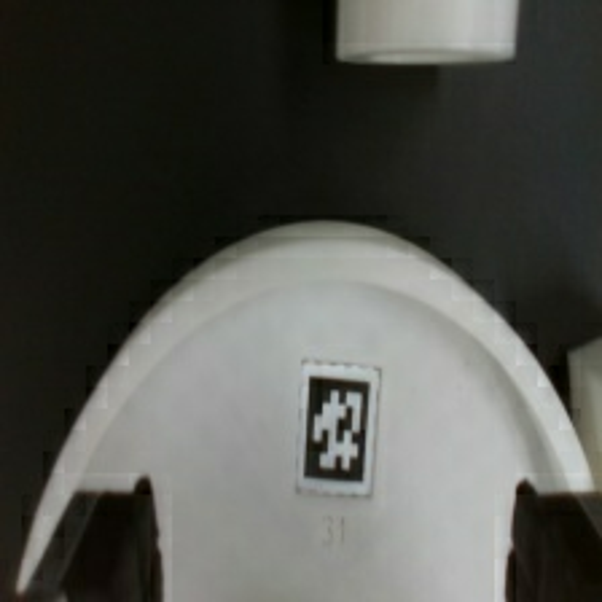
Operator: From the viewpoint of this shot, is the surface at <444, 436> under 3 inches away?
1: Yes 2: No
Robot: 2
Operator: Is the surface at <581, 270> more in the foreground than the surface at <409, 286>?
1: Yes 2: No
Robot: 2
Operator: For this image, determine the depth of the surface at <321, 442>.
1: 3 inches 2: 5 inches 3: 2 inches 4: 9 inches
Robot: 2
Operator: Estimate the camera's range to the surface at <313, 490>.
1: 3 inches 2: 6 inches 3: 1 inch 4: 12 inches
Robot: 2
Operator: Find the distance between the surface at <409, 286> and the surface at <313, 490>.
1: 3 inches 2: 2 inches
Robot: 2
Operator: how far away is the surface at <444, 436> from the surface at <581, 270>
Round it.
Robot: 2 inches
